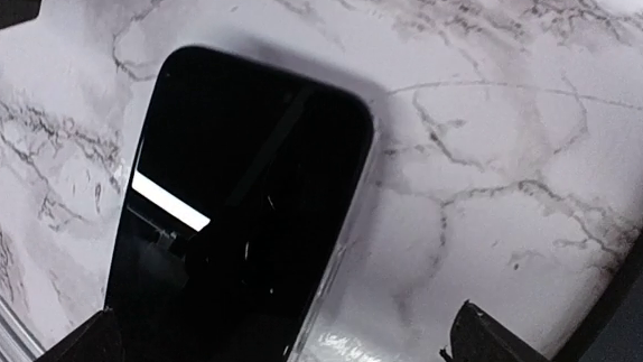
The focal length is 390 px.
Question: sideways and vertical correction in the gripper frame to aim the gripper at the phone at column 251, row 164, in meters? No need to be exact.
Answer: You'd move 0.01 meters to the left and 0.03 meters up.

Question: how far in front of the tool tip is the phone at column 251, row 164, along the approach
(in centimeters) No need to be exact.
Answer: I'd say 4 centimeters.

